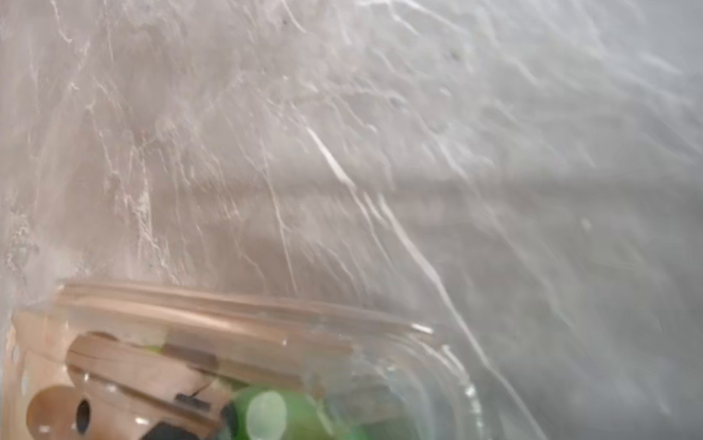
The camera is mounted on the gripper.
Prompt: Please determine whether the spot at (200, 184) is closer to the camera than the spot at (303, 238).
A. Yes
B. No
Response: B

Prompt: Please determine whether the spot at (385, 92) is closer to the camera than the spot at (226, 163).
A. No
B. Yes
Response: B

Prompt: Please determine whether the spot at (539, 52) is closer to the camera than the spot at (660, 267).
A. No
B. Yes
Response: A

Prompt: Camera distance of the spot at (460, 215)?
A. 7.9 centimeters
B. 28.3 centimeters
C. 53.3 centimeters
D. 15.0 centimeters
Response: D

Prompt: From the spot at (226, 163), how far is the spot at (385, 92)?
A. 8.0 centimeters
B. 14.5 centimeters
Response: A

